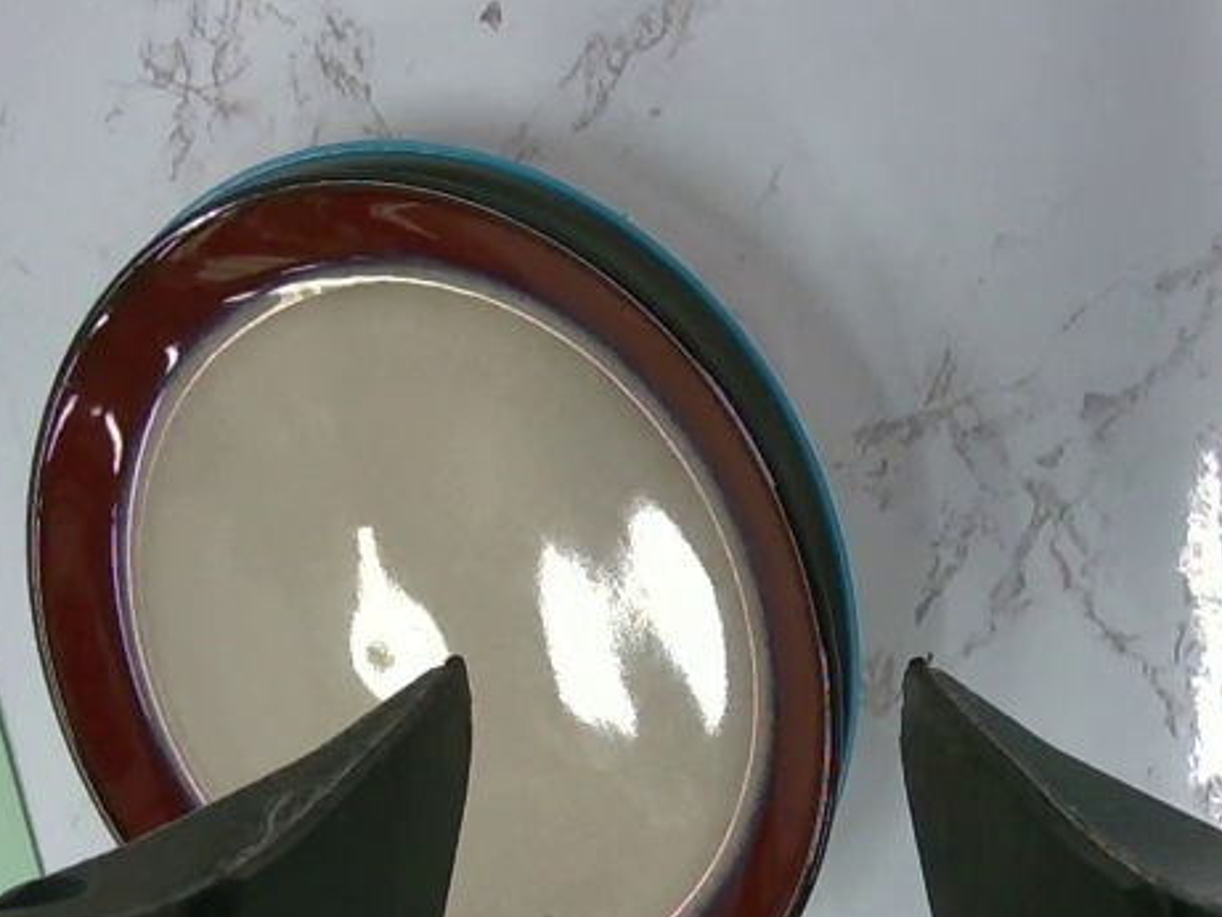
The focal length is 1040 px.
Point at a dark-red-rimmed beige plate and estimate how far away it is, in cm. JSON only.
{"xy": [364, 438], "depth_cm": 23.5}
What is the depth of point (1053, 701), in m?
0.205
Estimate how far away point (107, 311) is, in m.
0.221
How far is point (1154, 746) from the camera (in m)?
0.200
